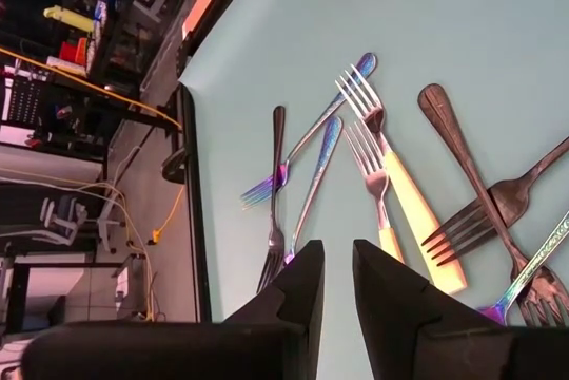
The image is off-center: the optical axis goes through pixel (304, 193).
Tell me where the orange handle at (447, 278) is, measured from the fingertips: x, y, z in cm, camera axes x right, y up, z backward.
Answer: 8.1, -3.5, -10.7
